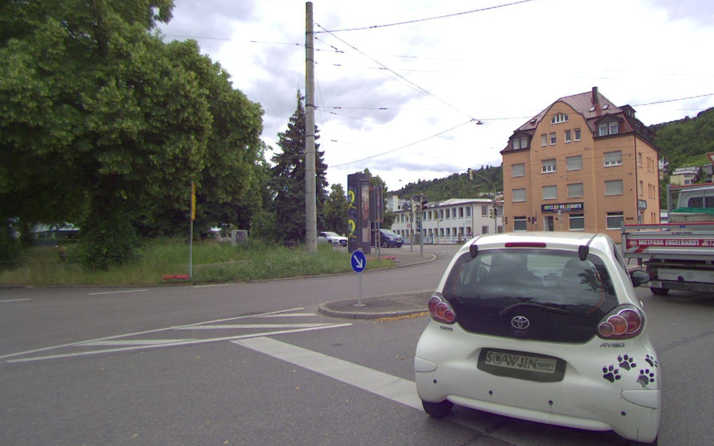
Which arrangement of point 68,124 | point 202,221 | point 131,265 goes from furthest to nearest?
1. point 202,221
2. point 131,265
3. point 68,124

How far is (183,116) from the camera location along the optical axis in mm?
15486

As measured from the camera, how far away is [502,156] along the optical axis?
5658 cm

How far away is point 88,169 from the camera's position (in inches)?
663

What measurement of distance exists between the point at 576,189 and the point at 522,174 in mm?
6999

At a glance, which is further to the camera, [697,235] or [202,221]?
[202,221]

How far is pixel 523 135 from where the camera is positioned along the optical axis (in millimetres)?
54674

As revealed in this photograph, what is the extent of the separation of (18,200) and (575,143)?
51.6m

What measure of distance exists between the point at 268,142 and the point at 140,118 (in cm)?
3399

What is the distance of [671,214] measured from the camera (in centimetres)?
930

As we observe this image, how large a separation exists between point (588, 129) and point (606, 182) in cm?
626

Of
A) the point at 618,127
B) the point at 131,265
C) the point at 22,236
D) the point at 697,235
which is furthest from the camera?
the point at 618,127

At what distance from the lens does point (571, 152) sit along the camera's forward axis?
50.3 m

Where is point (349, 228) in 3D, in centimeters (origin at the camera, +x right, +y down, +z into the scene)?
(-41, 36, 2668)

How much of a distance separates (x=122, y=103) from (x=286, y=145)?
692 inches

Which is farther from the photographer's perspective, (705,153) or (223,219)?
(223,219)

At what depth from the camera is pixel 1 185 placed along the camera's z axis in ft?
64.2

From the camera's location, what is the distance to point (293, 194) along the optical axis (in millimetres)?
33347

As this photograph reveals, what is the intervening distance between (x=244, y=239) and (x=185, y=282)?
16.5 m

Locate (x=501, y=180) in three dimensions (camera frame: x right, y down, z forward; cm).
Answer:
(1940, -544, 5666)

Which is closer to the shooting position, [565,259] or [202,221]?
[565,259]

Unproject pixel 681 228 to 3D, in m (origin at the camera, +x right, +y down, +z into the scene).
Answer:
(5.91, 0.10, 7.58)

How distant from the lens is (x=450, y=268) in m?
3.31
